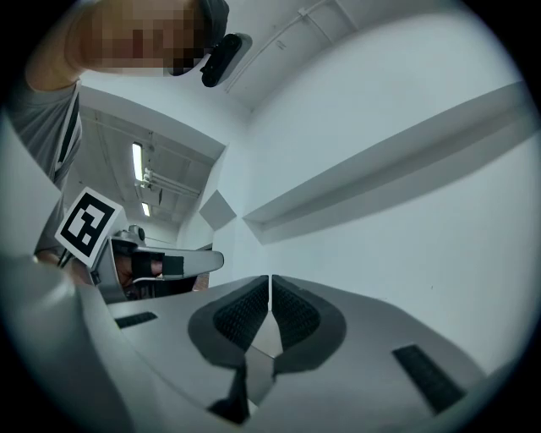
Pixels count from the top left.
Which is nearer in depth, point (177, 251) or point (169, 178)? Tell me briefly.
Closer: point (177, 251)

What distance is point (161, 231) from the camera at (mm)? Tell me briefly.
Roughly 4106 mm from the viewpoint.

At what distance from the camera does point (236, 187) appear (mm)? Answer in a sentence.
The depth is 776 mm.

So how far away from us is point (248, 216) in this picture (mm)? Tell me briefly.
702 mm or so.

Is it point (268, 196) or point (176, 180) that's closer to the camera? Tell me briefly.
Point (268, 196), by the look of it.

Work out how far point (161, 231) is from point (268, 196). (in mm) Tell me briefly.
Roughly 5541 mm.

